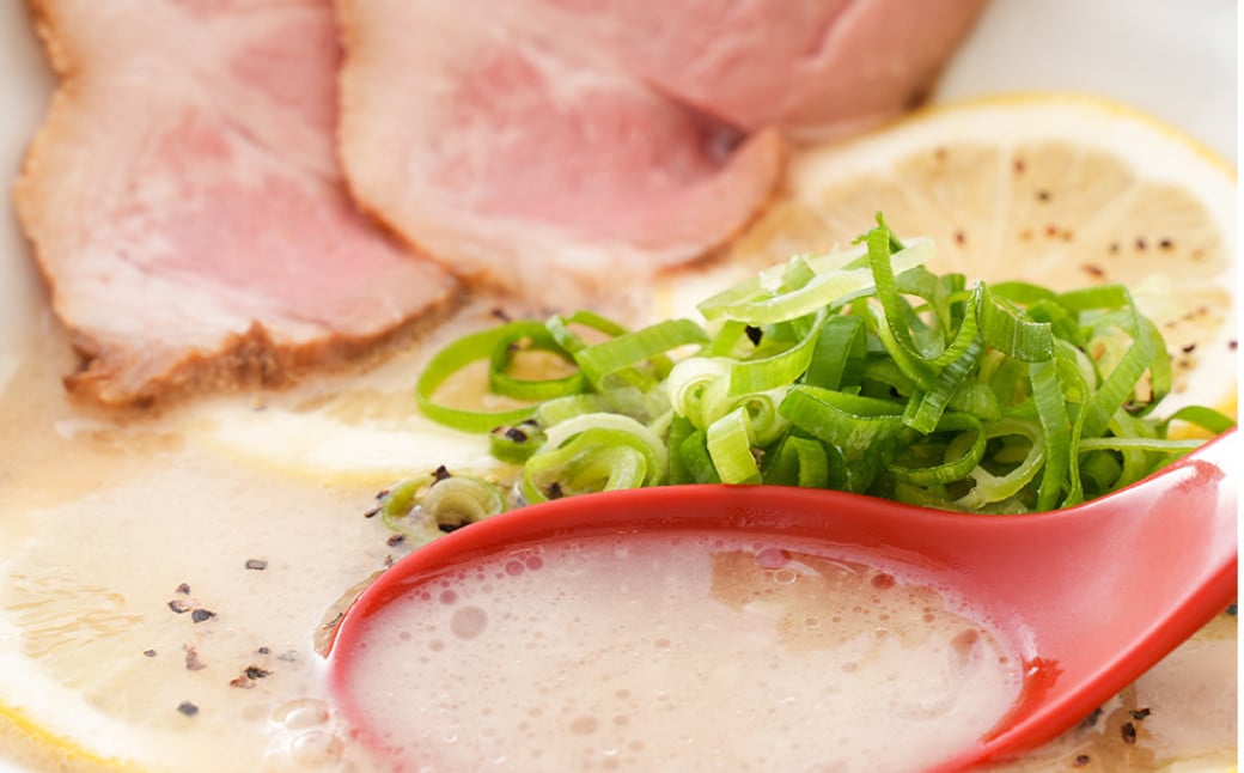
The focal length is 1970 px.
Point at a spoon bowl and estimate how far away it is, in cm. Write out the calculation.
Pixel: (1006, 573)
Opposite edges: (384, 573), (1231, 579)
Span in the image = sqrt((1231 - 384)**2 + (579 - 573)**2) = 847 px
Actual span ~ 6.8 cm
Distance from the camera = focal length * actual span / span in the image = 1970 * 6.8 / 847 = 15.8 cm
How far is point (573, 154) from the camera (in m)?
0.239
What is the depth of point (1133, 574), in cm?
15.5
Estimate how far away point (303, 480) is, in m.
0.187
